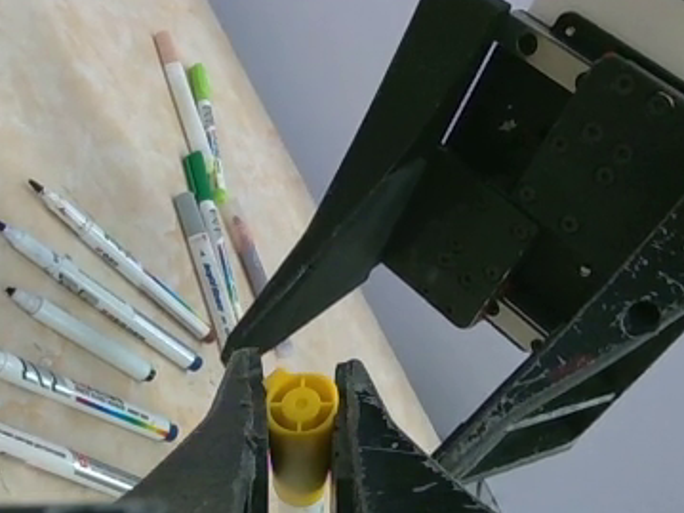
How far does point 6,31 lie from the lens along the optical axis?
0.387 m

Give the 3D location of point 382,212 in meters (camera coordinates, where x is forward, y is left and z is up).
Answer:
(0.222, -0.012, 0.013)

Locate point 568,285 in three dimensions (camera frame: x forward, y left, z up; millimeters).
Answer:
(230, -69, -9)

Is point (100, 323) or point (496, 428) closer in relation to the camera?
point (496, 428)

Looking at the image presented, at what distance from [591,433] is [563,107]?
0.624 m

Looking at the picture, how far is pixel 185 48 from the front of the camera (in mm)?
612

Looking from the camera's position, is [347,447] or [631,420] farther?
[631,420]

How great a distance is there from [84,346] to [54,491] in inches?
2.73

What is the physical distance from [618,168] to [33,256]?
0.238 metres

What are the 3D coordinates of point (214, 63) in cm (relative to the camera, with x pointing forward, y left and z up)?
(65.9, 11.4, 17.0)

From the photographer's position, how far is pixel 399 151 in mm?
211

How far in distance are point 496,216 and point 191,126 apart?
0.352m

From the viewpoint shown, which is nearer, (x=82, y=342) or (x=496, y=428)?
(x=496, y=428)

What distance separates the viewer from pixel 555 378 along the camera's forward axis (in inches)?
7.37

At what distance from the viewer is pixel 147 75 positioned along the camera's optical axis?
521mm

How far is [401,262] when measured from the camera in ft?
0.834

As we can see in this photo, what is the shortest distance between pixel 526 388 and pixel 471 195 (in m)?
0.067

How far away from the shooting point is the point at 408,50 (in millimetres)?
209

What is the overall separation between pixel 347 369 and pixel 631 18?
0.129 metres

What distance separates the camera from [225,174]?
22.27 inches

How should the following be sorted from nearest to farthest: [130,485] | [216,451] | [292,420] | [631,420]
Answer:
[216,451]
[292,420]
[130,485]
[631,420]

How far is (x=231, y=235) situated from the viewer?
52.2cm

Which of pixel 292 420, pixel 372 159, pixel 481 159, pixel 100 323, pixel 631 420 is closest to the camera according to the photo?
pixel 292 420
